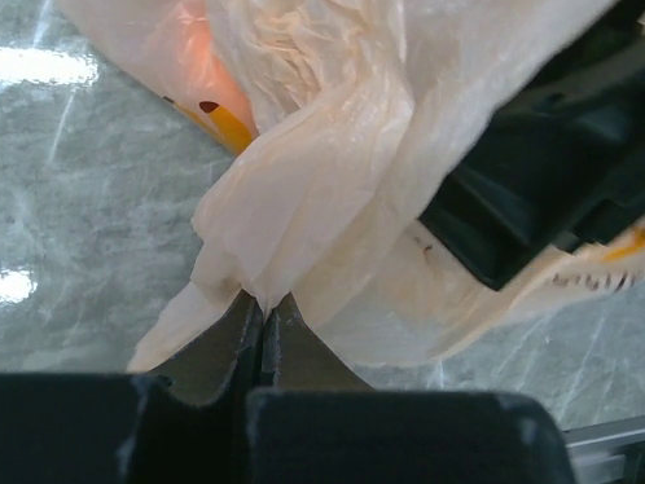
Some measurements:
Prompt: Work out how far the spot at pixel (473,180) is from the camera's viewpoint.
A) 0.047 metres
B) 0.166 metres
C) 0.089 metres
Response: B

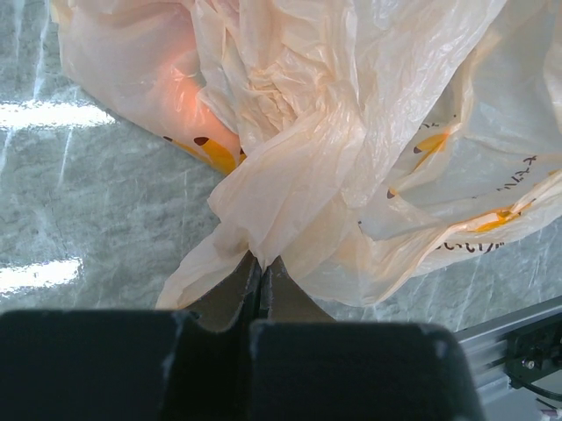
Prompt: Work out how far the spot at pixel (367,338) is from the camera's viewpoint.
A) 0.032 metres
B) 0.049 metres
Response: A

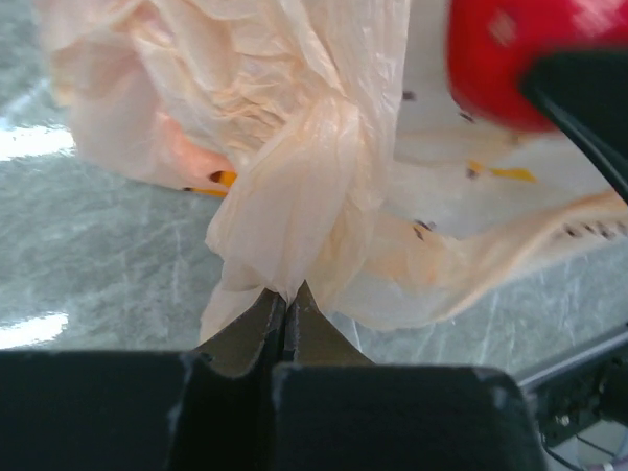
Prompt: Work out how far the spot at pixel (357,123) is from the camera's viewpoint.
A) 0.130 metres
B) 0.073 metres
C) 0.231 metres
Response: A

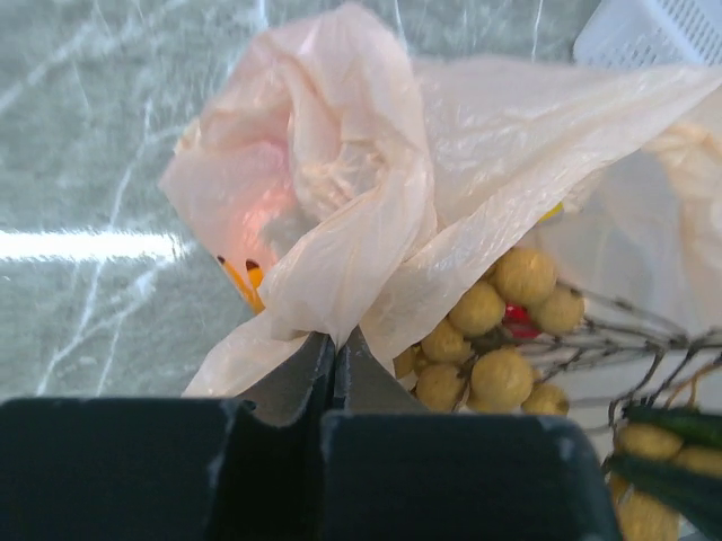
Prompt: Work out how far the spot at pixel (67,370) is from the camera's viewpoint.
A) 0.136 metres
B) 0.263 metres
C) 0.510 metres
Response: B

